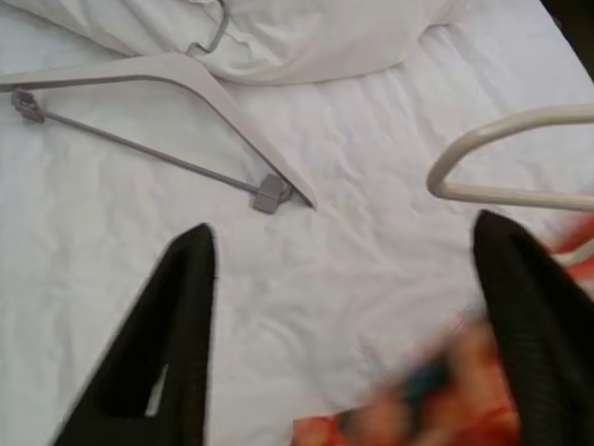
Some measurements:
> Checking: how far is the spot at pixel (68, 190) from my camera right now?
714 mm
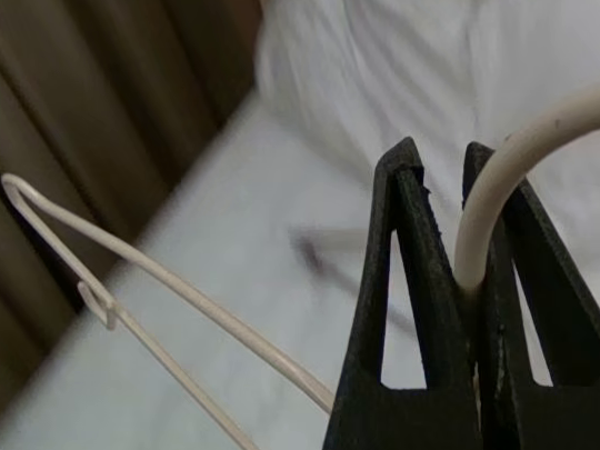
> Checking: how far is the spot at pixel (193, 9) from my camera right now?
1959 mm
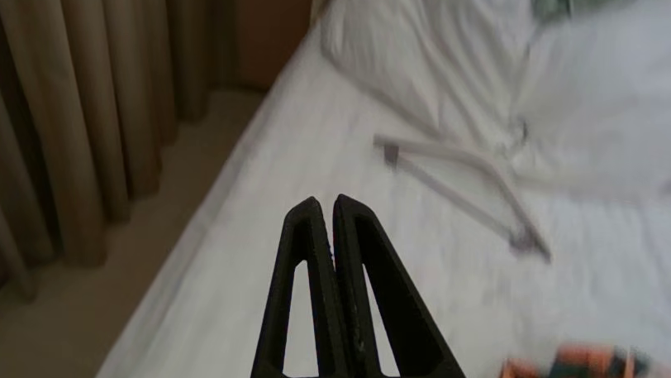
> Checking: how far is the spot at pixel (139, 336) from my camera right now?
768 mm
